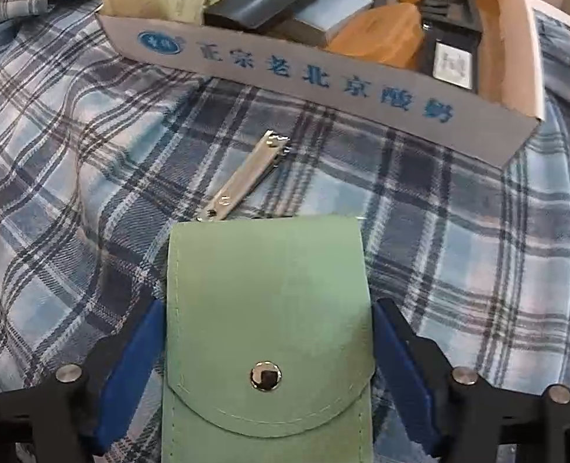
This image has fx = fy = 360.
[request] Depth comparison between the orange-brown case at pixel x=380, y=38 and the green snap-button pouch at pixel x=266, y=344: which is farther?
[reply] orange-brown case
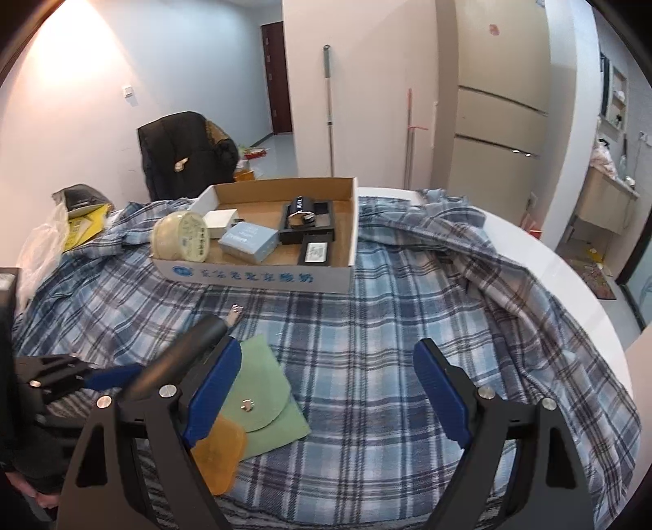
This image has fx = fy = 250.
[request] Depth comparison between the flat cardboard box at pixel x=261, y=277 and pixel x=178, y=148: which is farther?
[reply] pixel x=178, y=148
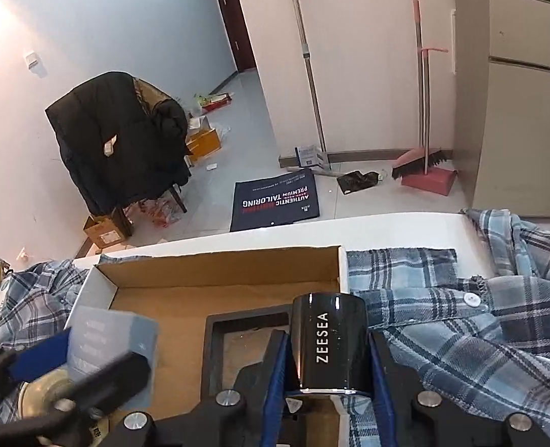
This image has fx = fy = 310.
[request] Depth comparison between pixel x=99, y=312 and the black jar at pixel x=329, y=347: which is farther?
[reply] pixel x=99, y=312
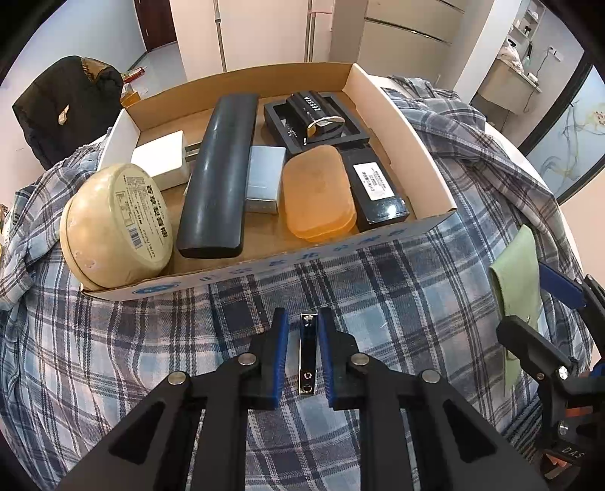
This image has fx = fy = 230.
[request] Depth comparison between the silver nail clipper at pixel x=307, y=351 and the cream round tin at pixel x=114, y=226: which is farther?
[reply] silver nail clipper
